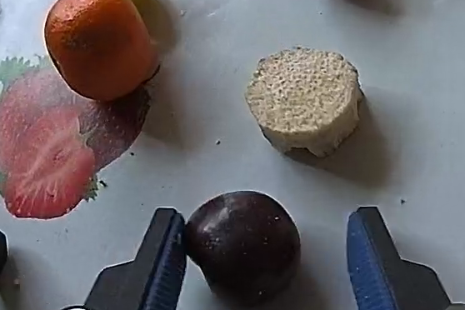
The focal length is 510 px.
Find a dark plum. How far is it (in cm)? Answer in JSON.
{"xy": [244, 245], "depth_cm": 11.2}
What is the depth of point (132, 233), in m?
0.139
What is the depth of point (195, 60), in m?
0.165
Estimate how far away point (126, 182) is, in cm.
14.8
